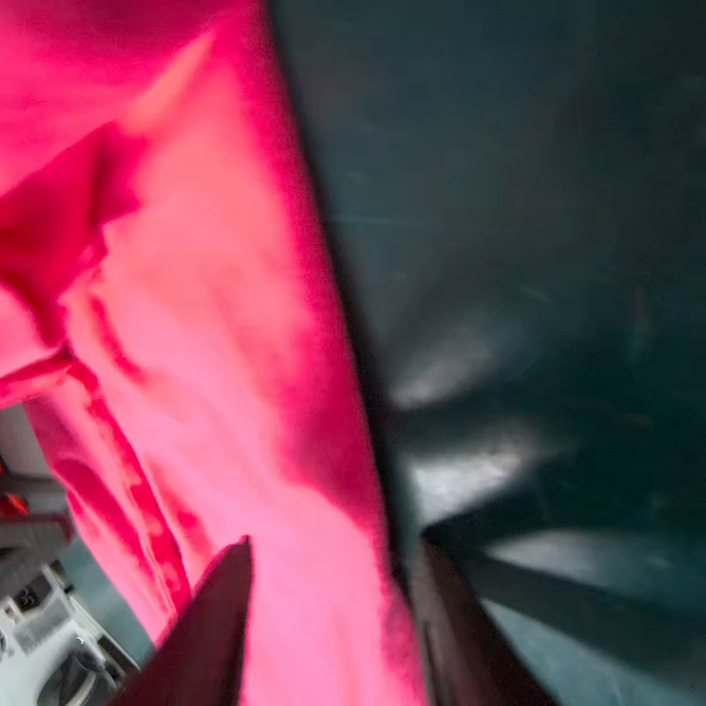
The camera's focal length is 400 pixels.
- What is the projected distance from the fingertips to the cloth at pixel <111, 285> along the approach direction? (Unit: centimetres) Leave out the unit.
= 4.9
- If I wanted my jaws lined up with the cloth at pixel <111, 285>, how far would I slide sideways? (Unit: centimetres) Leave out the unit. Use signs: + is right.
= -6.2
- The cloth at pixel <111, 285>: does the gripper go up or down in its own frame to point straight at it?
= up
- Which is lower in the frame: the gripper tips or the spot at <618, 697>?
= the spot at <618, 697>
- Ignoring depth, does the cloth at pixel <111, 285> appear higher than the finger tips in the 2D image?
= yes
